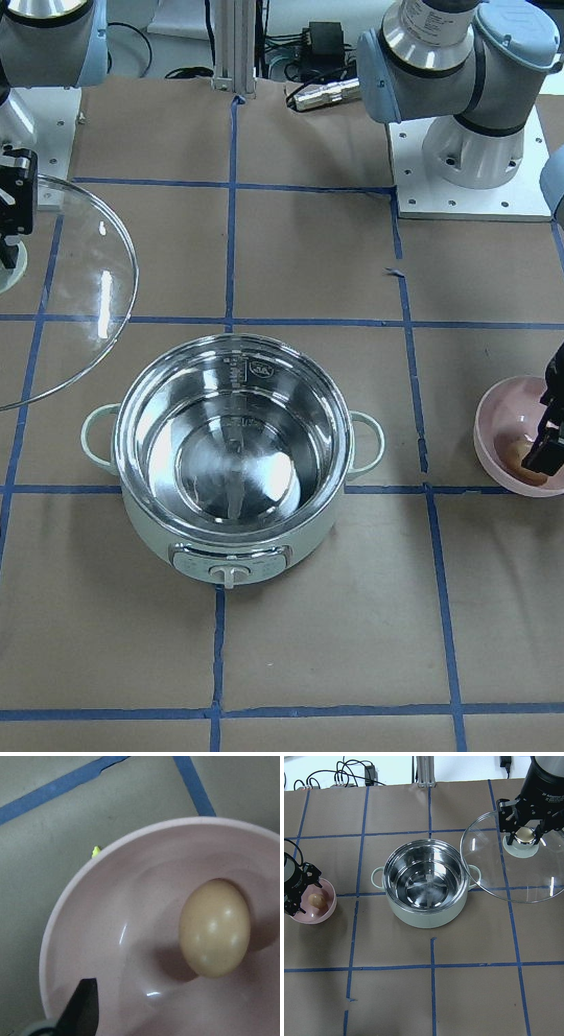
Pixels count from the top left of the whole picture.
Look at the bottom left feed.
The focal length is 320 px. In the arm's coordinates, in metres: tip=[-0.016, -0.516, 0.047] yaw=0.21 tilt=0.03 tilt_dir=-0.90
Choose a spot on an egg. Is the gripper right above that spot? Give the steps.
Egg: at (215, 927)
Where the gripper would land: (186, 966)
Gap right in the image: about 0.016 m
Gap up in the image: about 0.025 m
Image right, in the arm's axes = (cos(yaw), sin(yaw)) = (cos(0.21), sin(0.21)) = (0.978, 0.208)
Image up, in the arm's axes = (-sin(yaw), cos(yaw)) = (-0.208, 0.978)
Move = gap right * image right + gap up * image up = 0.016 * (0.978, 0.208) + 0.025 * (-0.208, 0.978) = (0.010, 0.028) m
Goal = tip + move = (-0.016, -0.516) + (0.010, 0.028) = (-0.006, -0.488) m
Distance to move = sqrt(0.010^2 + 0.028^2) = 0.030 m
Lined up (within 0.02 m)? 0.030 >= 0.02, so no
